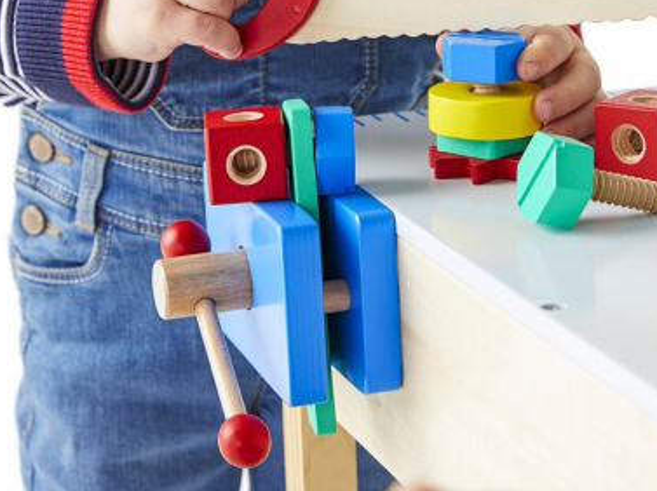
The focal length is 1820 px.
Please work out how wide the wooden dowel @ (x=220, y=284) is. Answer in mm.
26 millimetres
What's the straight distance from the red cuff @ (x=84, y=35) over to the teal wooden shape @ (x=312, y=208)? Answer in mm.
202 millimetres
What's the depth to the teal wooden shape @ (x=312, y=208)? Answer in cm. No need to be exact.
82 centimetres
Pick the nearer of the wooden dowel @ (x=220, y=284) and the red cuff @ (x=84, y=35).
The wooden dowel
